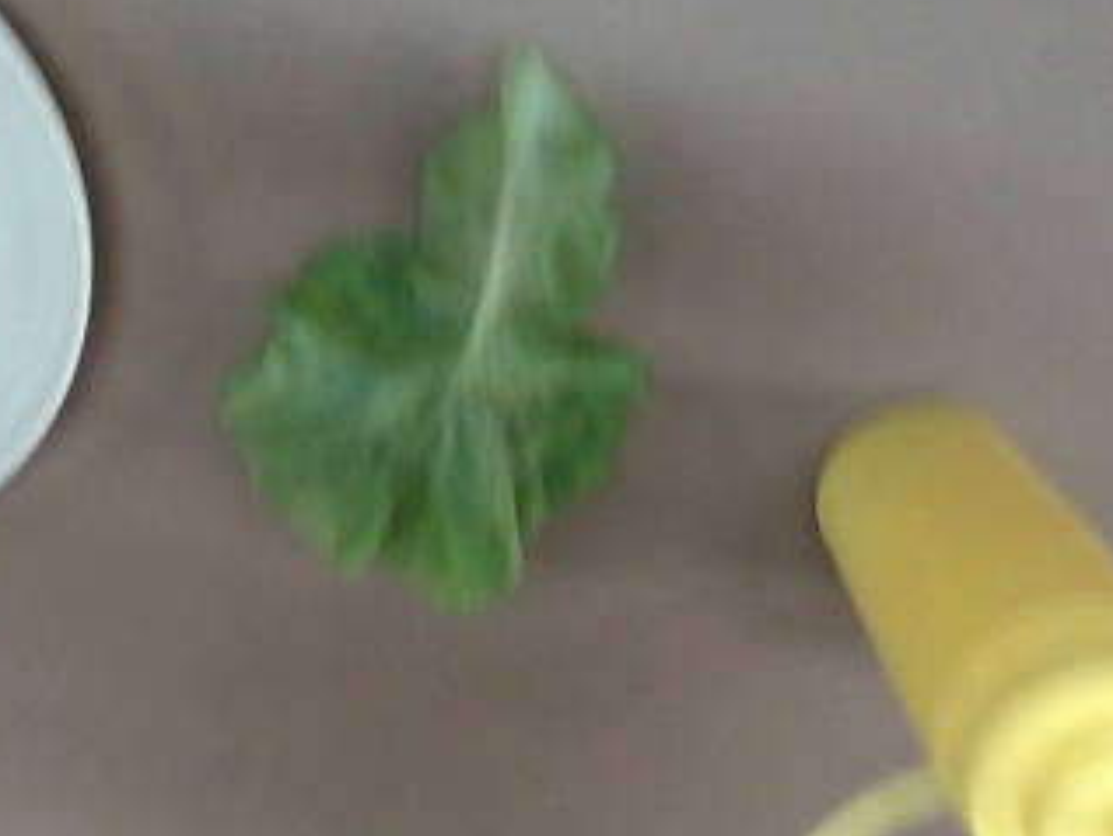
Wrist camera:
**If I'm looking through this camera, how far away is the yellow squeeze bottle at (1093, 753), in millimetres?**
The camera is 274 millimeters from the yellow squeeze bottle at (1093, 753).

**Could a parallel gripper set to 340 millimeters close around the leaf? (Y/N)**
Y

